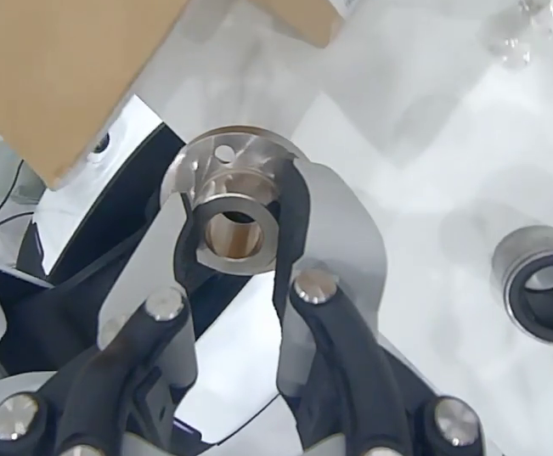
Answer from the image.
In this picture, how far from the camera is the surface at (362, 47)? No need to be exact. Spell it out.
Twenty-nine centimetres
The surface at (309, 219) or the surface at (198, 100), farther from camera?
The surface at (198, 100)
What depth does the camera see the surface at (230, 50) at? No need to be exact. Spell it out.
Thirty-three centimetres
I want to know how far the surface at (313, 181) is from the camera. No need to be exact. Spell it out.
Eleven centimetres
